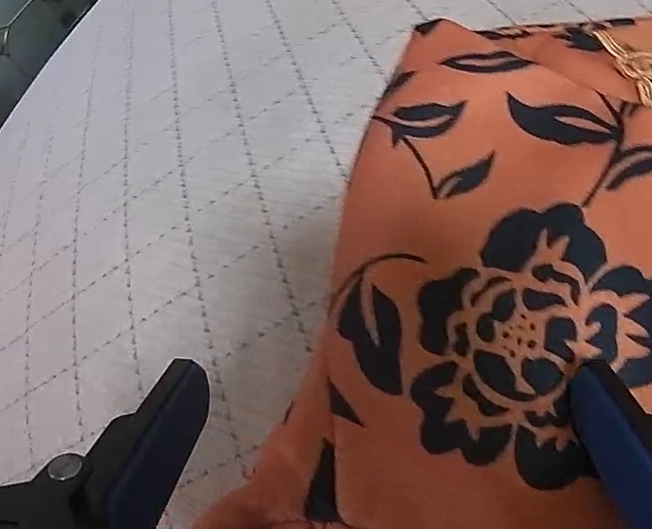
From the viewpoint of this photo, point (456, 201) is 14.2 centimeters away.
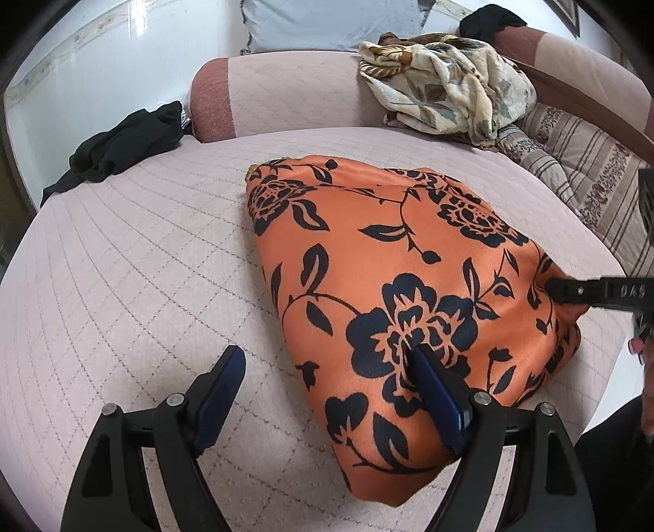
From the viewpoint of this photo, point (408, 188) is 19.1 centimeters away.
